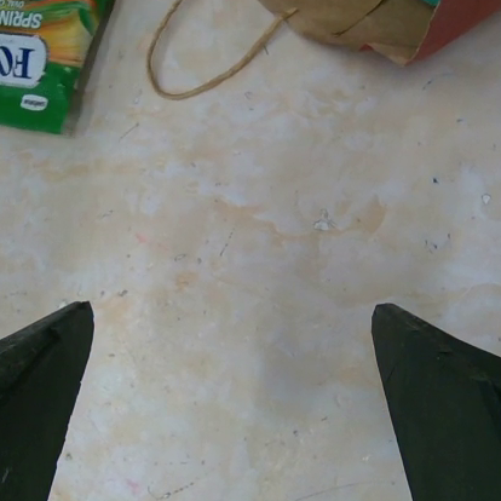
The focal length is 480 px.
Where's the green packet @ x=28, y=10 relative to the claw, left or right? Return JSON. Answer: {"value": "left"}
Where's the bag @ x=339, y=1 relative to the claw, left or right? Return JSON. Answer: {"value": "right"}
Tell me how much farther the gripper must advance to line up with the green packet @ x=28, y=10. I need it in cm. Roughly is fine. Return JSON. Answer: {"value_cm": 26}
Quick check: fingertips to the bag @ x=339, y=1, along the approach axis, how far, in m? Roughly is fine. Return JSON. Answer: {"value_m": 0.20}
